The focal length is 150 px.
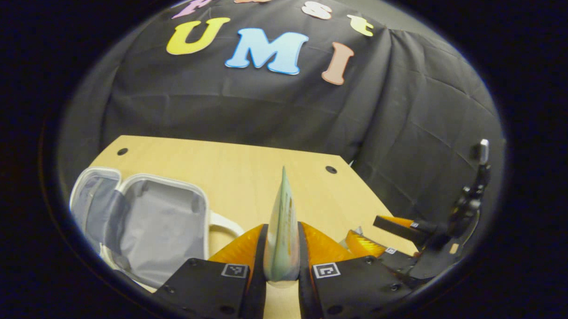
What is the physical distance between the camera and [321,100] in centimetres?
82.6

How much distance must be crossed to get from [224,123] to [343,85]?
0.781 m

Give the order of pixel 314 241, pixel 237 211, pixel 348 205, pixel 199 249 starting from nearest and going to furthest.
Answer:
pixel 314 241, pixel 199 249, pixel 237 211, pixel 348 205

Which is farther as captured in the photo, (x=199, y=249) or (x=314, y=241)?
(x=199, y=249)

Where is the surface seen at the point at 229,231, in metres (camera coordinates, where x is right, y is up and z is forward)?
(-0.117, -0.177, 0.269)

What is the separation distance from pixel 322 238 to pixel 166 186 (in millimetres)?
360

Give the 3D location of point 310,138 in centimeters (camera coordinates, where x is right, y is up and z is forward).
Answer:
(17.5, 15.7, 94.3)

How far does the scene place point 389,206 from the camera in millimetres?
731

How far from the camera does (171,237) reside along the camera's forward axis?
8.47 inches

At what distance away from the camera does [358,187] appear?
651 mm

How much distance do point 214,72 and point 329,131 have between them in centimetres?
82.2

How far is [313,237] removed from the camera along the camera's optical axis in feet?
0.337

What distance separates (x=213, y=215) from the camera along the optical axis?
0.280 metres

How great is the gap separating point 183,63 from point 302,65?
0.695 meters

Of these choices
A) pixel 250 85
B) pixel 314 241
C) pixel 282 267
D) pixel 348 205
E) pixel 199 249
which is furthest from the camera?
pixel 250 85

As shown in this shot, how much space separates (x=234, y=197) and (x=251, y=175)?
130mm

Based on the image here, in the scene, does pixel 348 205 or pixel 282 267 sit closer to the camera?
pixel 282 267

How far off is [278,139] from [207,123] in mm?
438

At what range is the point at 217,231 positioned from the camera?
0.271 meters

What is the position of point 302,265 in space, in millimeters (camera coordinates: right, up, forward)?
(11, -73, 67)

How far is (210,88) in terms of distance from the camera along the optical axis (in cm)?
64.2

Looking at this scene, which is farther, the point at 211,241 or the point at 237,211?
the point at 237,211

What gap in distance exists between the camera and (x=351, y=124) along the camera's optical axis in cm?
91.5
